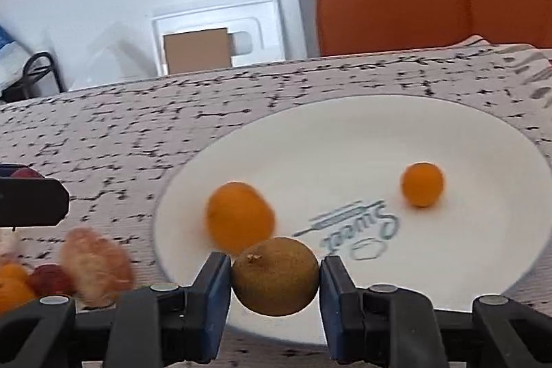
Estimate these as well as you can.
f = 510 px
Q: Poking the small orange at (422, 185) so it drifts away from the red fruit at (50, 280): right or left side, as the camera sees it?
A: left
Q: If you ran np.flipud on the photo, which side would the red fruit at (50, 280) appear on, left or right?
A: left
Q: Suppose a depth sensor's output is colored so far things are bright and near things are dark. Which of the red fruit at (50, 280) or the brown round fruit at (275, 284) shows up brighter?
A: the red fruit
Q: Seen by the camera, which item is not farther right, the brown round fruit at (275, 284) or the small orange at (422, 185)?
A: the brown round fruit
